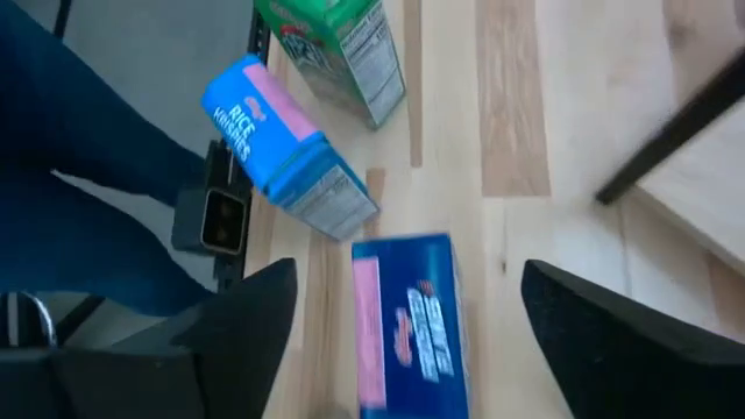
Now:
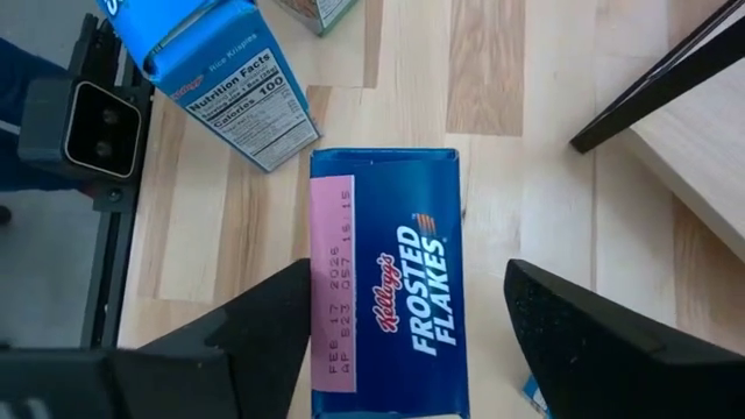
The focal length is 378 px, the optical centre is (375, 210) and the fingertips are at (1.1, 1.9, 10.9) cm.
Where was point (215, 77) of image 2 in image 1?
[304, 188]
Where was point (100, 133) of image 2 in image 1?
[220, 223]
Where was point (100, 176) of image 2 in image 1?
[220, 254]
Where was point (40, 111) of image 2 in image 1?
[186, 213]
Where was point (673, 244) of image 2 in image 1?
[710, 286]
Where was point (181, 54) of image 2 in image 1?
[284, 181]
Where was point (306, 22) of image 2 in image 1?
[362, 121]
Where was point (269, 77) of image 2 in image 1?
[339, 180]
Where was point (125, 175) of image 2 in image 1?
[235, 252]
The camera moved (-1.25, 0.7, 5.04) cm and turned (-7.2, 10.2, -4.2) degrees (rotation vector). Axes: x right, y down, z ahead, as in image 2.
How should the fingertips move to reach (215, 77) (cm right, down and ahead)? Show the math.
In image 1: (304, 188)
Lens distortion: small
Without the rotation = (304, 188) rotated by (7.2, -10.2, 4.2) degrees = (233, 129)
Parallax in y = 129 − 77 = 52 px
Pixels from centre = 129 − 210 = -81 px
Depth = (focal length × move down − pixels from centre × move ahead) / parallax = (378 × 0.7 − (-81) × 5.04) / 52 = (264.6 − (-408.24)) / 52 = 672.84 / 52 = 12.9 cm
Right of the camera = (x − centre x) × depth / focal length = (215 − 375) × 12.9 / 378 = -5.5 cm
Down from the camera = (y − centre y) × depth / focal length = (77 − 210) × 12.9 / 378 = -4.5 cm
From the fingertips = (right, down, depth) − fingertips = (-5.5, -4.5, 12.9) − (1.1, 1.9, 10.9) = (-6.6, -6.4, 2.0) cm
Between the fingers? no
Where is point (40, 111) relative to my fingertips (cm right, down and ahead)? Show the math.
In image 1: (186, 213)
Lens distortion: small
Without the rotation = (186, 213) rotated by (7.2, -10.2, 4.2) degrees = (92, 144)
Parallax in x = 92 − 40 = 52 px
Pixels from centre = 92 − 375 = -283 px
Depth = (focal length × move right − pixels from centre × move ahead) / parallax = (378 × (-1.25) − (-283) × 5.04) / 52 = (-472.5 − (-1426.32)) / 52 = 953.82 / 52 = 18.3 cm
Right of the camera ≈ -16.5 cm
Down from the camera ≈ -4.9 cm
From the fingertips = (right, down, depth) − fingertips = (-16.5, -4.9, 18.3) − (1.1, 1.9, 10.9) = (-17.6, -6.8, 7.4) cm
Between the fingers? no
